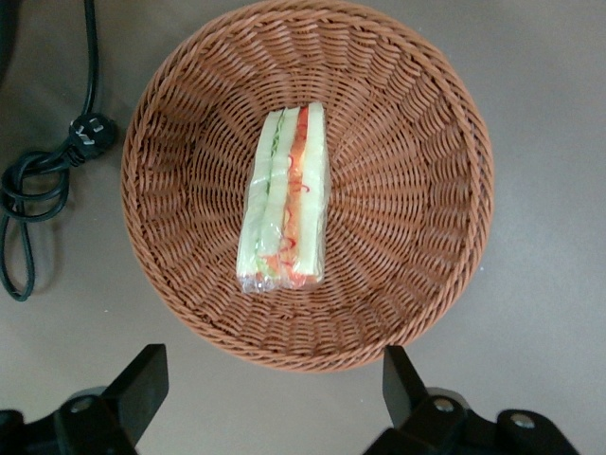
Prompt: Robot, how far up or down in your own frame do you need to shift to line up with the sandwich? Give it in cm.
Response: up 5.2

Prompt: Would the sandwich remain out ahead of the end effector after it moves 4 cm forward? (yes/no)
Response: yes

